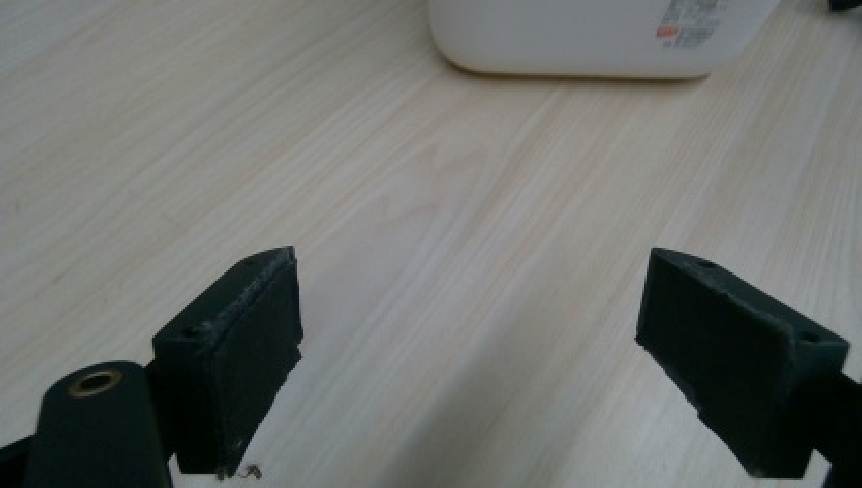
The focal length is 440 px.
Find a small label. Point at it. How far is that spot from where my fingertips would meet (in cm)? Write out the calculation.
Where the fingertips would meet: pixel (468, 273), depth: about 11.4 cm
Small label: pixel (678, 33), depth: about 20.9 cm
Forward = object depth - fingertip depth = 20.9 - 11.4 = 9.5 cm
Right of the fingertips: about 10.8 cm
Down from the fingertips: about -10.8 cm
Straight-line distance = sqrt(forward^2 + right^2 + down^2) = sqrt(9.5^2 + 10.8^2 + (-10.8)^2) = 18.0 cm
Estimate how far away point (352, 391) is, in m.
0.16
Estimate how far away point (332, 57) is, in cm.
26.2
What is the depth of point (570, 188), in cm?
20.9
